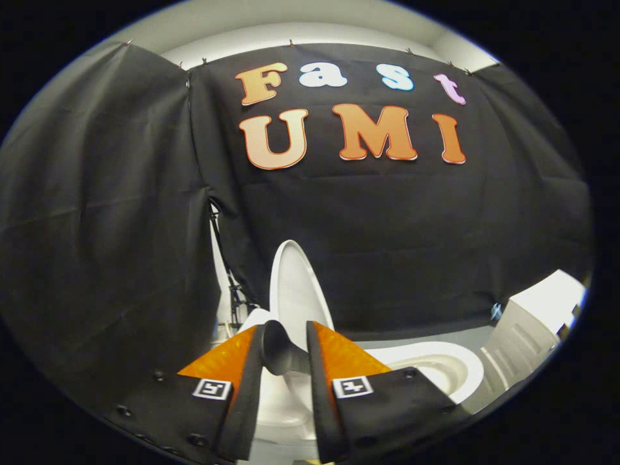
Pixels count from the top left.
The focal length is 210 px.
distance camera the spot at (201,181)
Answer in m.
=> ~0.970 m
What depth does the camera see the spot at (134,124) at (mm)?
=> ~536 mm
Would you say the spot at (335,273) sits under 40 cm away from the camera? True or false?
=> false
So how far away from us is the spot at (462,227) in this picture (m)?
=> ~0.921 m
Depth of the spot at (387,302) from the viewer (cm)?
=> ~108.8 cm
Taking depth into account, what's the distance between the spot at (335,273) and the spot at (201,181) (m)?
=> ~0.891 m
